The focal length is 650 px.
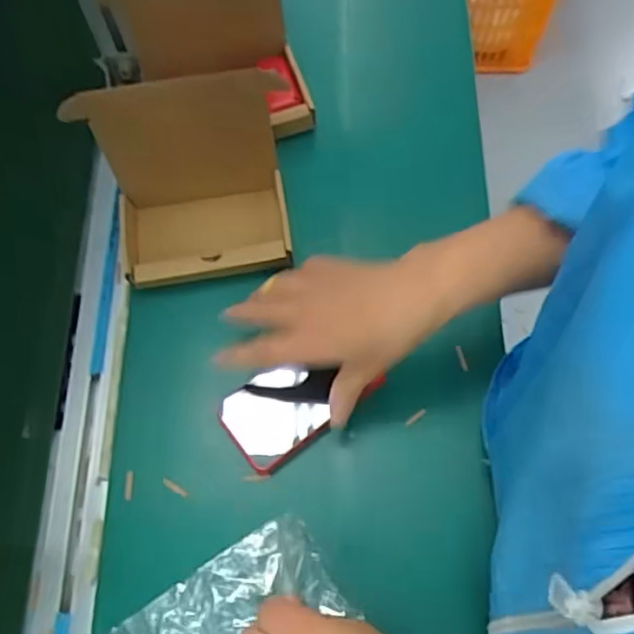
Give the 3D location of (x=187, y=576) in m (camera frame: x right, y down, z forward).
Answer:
(-0.090, 0.180, 0.448)

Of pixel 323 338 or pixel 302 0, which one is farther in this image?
pixel 302 0

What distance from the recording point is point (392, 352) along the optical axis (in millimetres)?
403

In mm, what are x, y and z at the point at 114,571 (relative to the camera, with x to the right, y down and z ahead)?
(-142, 179, 454)

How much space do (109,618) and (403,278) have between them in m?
0.303

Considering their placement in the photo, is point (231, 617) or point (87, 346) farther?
point (87, 346)

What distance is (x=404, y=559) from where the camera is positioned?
0.456m

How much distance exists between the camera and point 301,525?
0.458 meters

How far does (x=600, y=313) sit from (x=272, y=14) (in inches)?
17.75

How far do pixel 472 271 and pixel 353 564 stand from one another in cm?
22.4

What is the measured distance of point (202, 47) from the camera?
0.594 metres

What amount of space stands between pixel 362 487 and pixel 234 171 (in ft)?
0.913

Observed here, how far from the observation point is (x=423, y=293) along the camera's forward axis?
0.387 metres

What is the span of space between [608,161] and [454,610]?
30.5cm

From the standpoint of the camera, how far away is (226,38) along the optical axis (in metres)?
0.592

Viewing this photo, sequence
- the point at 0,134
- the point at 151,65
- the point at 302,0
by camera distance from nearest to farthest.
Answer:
the point at 151,65 < the point at 302,0 < the point at 0,134

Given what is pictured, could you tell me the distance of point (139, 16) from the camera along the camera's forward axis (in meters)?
0.551

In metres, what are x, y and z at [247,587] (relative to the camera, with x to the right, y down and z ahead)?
(-0.047, 0.186, 0.444)

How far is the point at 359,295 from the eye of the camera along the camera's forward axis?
416 mm

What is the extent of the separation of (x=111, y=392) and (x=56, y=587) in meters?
0.141

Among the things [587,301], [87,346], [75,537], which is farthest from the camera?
[87,346]

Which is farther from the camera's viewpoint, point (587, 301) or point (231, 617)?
point (231, 617)

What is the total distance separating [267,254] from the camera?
0.525 m
